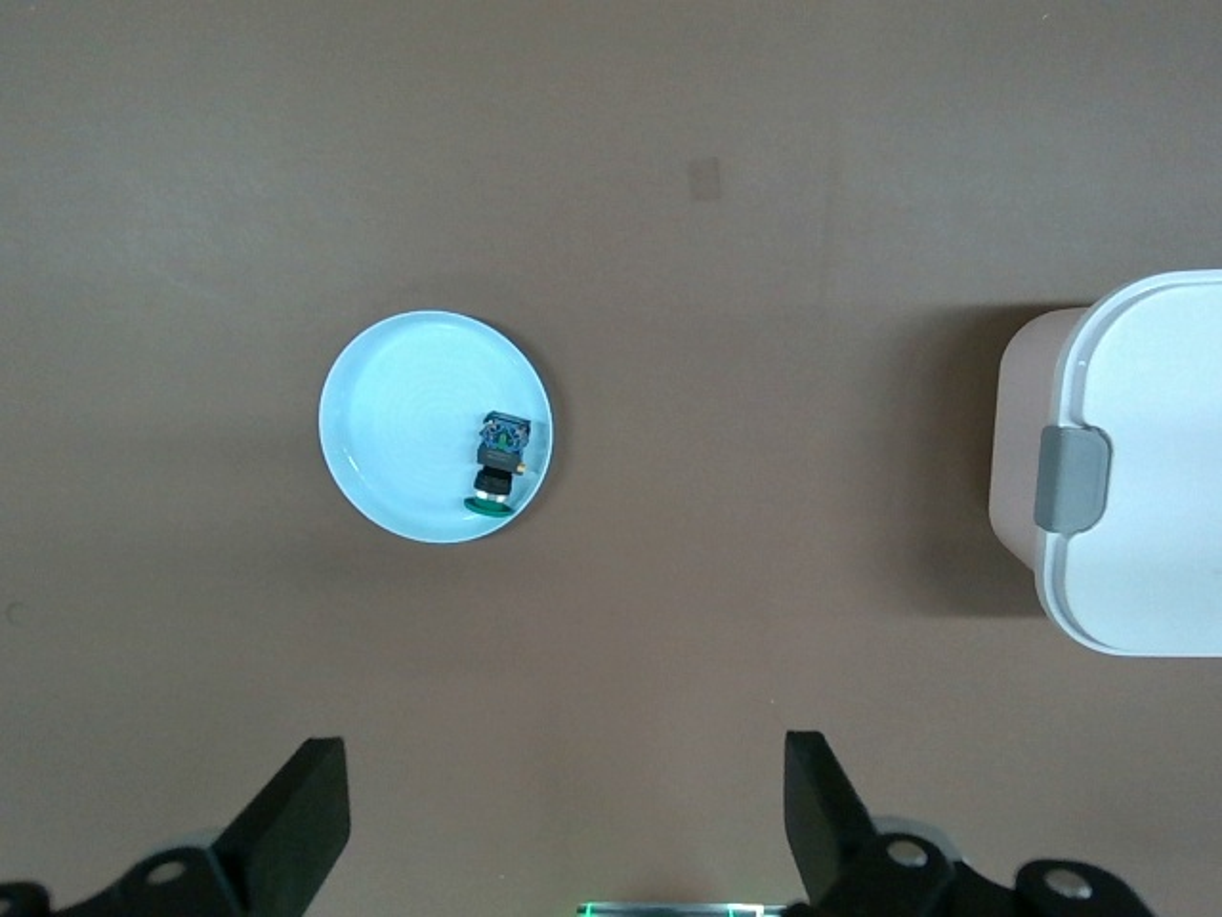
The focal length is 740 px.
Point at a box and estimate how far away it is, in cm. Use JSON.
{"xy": [1146, 486], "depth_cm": 44.1}
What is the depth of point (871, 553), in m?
0.607
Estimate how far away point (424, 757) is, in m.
0.659
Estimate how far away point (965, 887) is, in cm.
10.1
